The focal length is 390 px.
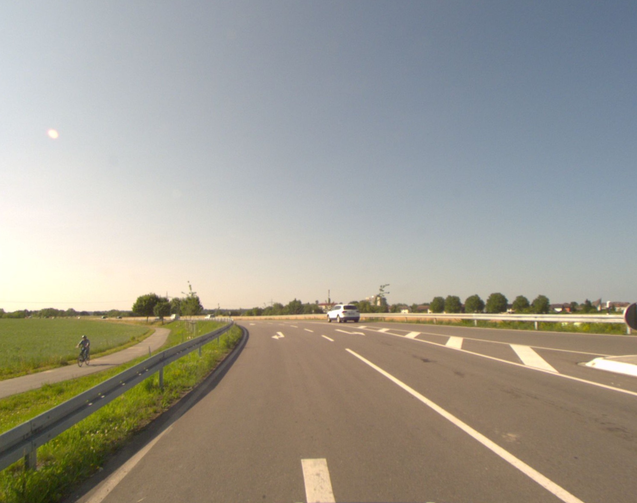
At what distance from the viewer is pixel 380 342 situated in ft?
52.7

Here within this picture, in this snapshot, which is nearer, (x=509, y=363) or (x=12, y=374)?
(x=509, y=363)

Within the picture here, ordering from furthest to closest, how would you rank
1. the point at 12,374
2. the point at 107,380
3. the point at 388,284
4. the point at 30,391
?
the point at 388,284
the point at 12,374
the point at 107,380
the point at 30,391

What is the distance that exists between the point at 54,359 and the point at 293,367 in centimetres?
1804

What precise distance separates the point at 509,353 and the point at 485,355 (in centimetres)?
87

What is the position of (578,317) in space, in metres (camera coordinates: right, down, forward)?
(11.31, 2.93, 17.33)

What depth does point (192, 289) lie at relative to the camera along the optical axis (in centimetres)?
4099

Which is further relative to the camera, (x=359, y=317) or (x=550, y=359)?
(x=359, y=317)

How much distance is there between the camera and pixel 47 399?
11.1 metres

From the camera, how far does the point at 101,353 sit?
29889 millimetres

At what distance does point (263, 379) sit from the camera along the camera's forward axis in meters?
8.71

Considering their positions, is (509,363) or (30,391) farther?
(30,391)

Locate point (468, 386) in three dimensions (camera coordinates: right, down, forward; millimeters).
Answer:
(2944, 2658, 7491)

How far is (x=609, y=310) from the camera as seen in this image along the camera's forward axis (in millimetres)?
16142

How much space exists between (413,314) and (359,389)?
22746 mm

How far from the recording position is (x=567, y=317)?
17.7 meters

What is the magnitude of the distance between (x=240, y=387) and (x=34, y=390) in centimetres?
977

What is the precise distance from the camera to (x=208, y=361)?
1072cm

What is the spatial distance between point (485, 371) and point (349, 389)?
3619mm

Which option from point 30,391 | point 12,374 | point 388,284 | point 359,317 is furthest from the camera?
point 388,284

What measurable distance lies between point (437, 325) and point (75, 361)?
23434 mm

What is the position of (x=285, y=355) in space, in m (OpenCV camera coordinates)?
(-1.11, 3.53, 12.81)

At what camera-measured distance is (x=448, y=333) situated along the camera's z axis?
1914 cm
